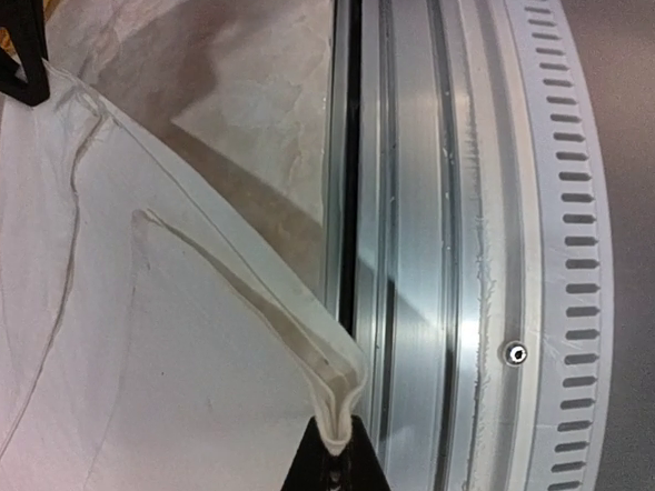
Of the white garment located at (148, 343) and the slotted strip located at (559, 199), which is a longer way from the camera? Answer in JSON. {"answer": "white garment"}
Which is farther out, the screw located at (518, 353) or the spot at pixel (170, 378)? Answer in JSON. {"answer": "spot at pixel (170, 378)"}
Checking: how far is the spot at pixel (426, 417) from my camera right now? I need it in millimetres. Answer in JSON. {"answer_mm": 157}
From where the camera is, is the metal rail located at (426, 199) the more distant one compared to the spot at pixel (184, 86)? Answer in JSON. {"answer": false}
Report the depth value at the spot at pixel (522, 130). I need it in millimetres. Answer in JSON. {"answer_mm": 167}
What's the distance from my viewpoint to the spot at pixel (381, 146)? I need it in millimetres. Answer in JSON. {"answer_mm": 182}
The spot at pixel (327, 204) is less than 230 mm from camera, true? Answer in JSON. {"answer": true}
